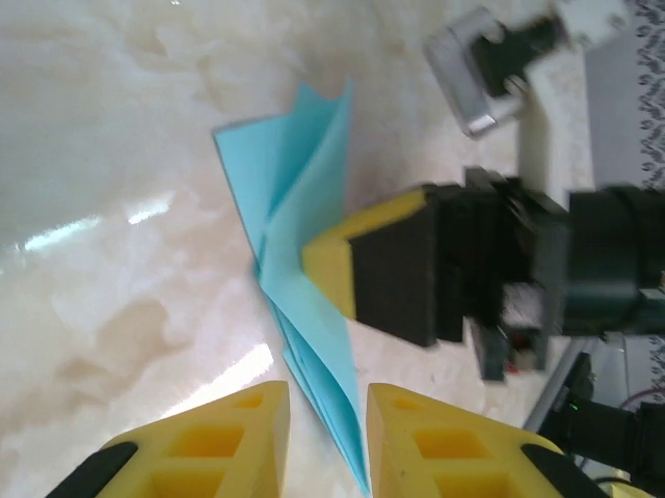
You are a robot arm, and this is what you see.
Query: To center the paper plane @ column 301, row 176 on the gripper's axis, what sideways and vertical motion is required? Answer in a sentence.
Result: It's 13 millimeters left and 20 millimeters up.
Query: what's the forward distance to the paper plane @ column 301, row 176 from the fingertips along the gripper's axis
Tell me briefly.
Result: 116 millimeters in the pointing direction.
